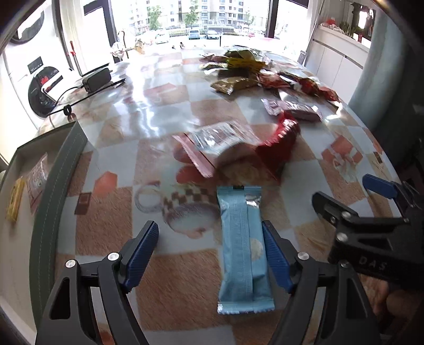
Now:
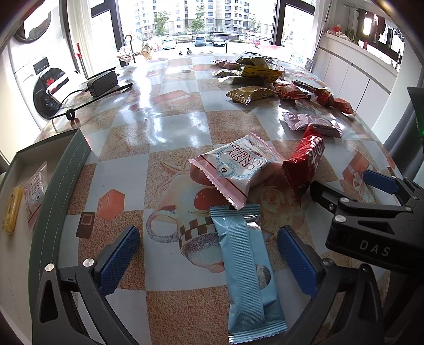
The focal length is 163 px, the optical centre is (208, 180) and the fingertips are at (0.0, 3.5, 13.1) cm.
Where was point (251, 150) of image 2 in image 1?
[227, 131]
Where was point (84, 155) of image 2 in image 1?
[81, 145]
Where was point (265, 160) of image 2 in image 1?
[238, 140]
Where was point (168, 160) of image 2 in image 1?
[155, 145]
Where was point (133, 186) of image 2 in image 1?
[124, 167]
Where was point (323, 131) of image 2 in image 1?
[303, 116]
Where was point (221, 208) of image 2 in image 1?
[199, 181]
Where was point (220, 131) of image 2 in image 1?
[202, 118]
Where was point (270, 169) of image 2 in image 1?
[244, 149]
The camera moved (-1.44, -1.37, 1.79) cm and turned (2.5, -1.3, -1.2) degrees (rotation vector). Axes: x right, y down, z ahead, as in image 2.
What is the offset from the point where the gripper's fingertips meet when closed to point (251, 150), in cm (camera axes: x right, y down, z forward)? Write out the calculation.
Same point in image 1: (227, 131)
Lens distortion: small
Without the rotation = (227, 131) rotated by (-2.5, 1.3, 1.2) degrees = (231, 139)
Shift in x = 231 - 251 = -20 px
Pixels from centre = 231 - 208 = 23 px
Depth = (focal length * move right - pixels from centre * move ahead) / shift = (163 * (-1.44) - 23 * 1.79) / (-20) = (-234.72 - 41.17) / (-20) = -275.89 / (-20) = 13.8 cm
Right of the camera ~ 3.8 cm
Down from the camera ~ -2.6 cm
Offset = (right, down, depth) - fingertips = (3.8, -2.6, 13.8) - (0.0, 3.5, 13.1) = (3.8, -6.1, 0.7) cm
Between the fingers? no
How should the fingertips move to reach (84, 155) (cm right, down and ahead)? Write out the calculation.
Same point in image 1: (81, 145)
Lens distortion: too large to triangulate
Depth by eye ~ 14.8 cm
Right of the camera ~ -14.4 cm
Down from the camera ~ -2.9 cm
Offset = (right, down, depth) - fingertips = (-14.4, -2.9, 14.8) - (0.0, 3.5, 13.1) = (-14.4, -6.4, 1.7) cm
Between the fingers? no
